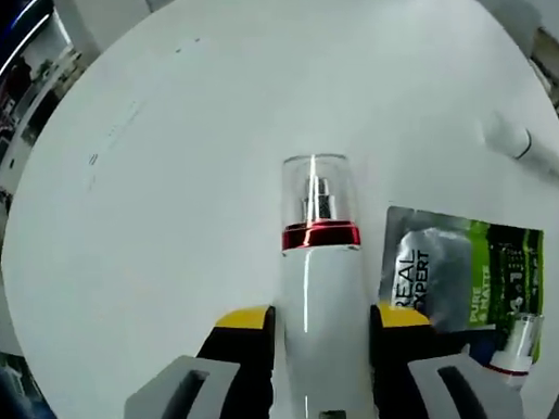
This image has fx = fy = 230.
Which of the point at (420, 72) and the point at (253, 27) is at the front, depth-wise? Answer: point at (420, 72)
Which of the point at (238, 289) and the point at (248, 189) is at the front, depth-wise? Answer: point at (238, 289)
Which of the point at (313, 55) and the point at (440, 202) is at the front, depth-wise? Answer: point at (440, 202)
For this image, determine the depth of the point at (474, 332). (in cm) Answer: 9.1
